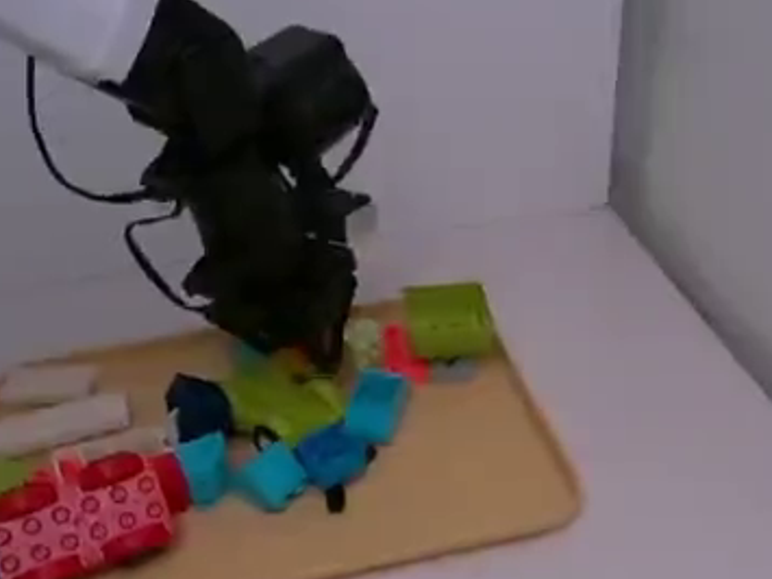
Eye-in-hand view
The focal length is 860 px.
Am I right that the green block at pixel (446, 314) is wider than 0.04 m?
[A] Yes [B] No
=> [A]
Estimate how far from the lens the green block at pixel (446, 314) is.
[A] 0.450 m [B] 0.896 m [C] 0.635 m
=> [C]
